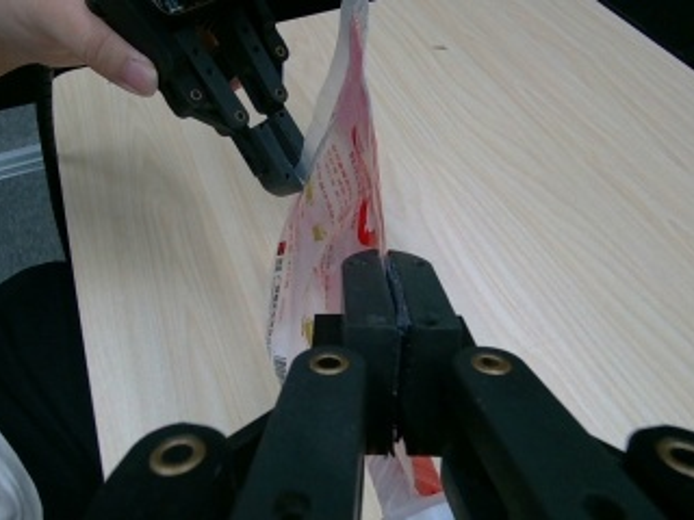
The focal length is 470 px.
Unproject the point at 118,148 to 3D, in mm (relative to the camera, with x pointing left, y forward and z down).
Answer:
(194, 397, -95)

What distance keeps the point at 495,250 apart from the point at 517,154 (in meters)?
0.10

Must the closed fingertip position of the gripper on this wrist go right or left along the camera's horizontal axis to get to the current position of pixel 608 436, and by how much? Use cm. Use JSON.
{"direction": "right", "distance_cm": 14.6}

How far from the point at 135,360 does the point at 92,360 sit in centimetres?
2.7

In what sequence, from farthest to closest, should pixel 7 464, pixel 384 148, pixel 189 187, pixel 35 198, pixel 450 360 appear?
pixel 35 198 > pixel 384 148 > pixel 189 187 > pixel 7 464 > pixel 450 360

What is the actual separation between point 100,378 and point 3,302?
18.3 cm

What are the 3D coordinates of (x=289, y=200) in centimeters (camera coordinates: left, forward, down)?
(4.5, 36.7, -4.7)

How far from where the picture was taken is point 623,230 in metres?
0.36

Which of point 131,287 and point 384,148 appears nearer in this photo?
point 131,287

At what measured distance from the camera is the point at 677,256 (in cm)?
34.7

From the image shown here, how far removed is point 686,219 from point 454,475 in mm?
387

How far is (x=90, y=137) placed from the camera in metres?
0.40

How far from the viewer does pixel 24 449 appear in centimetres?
32.8

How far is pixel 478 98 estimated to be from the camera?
1.442ft

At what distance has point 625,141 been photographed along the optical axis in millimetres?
412

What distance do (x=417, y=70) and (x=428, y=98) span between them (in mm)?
43

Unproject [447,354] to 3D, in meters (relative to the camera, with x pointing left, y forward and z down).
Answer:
(-0.017, 0.079, 0.016)

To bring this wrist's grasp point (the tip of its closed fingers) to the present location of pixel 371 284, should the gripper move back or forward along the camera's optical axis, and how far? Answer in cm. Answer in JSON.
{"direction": "back", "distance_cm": 2.0}

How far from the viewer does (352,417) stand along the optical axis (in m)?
0.06

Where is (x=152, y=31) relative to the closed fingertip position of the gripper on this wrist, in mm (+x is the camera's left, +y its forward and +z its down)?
(91, 88, -105)

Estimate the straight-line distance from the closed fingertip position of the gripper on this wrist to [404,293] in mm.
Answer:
22

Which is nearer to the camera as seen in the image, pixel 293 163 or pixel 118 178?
pixel 293 163

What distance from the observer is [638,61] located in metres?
0.48

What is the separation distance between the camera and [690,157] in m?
0.40

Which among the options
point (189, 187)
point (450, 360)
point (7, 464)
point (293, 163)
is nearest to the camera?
point (450, 360)

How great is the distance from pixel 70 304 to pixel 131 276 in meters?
0.11

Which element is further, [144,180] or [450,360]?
[144,180]
